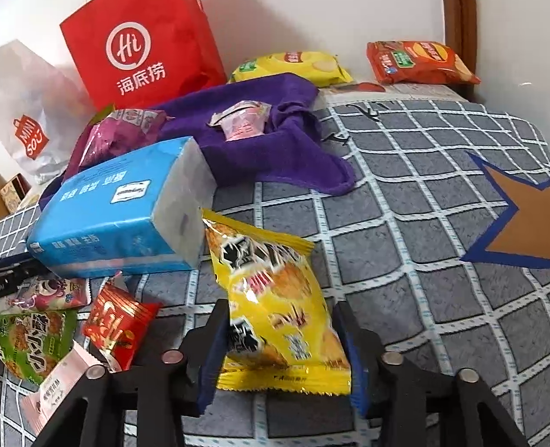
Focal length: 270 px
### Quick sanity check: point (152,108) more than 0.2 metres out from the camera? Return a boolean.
True

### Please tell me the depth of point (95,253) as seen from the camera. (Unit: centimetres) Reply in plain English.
From the viewpoint of this photo, point (95,253) is 15.1 centimetres away.

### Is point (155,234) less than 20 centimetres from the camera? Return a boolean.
True

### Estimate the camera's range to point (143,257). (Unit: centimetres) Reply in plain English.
From where the picture was taken, point (143,257) is about 15.1 centimetres away.

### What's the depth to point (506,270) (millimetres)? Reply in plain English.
The range from the camera to point (506,270) is 111 millimetres.

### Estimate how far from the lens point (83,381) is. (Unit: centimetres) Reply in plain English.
The camera sees point (83,381) at a depth of 5.4 centimetres.

